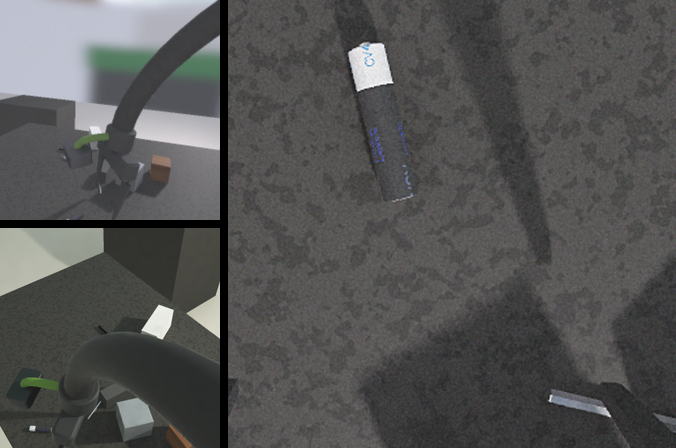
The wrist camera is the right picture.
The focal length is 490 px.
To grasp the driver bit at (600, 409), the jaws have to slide right.
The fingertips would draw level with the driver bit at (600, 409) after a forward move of 1.4 centimetres.
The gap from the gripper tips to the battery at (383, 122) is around 7.3 centimetres.
